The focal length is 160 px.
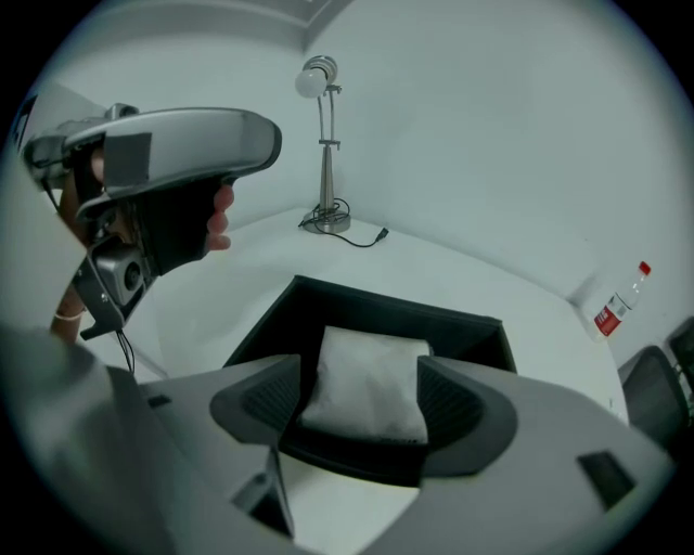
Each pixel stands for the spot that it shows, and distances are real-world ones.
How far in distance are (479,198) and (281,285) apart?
498 millimetres

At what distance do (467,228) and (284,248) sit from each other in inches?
19.03

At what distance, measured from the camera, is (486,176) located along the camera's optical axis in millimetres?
285

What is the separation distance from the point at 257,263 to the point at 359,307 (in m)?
0.295

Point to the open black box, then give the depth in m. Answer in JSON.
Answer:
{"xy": [392, 309], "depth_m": 0.134}

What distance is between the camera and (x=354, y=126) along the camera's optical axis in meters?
0.416

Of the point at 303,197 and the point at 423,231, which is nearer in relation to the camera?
the point at 423,231

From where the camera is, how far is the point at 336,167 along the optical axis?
533mm

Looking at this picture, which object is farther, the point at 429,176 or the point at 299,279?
the point at 429,176

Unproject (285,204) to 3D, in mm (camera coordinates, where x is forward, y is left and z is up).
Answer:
(641, 270, 306)

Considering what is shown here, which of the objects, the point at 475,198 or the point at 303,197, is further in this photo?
the point at 303,197

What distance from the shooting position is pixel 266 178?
1.737 ft

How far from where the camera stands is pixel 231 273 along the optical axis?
30.9cm

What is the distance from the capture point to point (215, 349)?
181 millimetres

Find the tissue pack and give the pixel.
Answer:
(365, 373)

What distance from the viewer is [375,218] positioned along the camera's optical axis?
21.38 inches

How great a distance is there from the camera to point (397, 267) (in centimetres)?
34.2

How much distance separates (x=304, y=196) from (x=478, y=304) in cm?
74.5

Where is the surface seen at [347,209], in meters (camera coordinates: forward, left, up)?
(0.581, 0.006, 0.245)
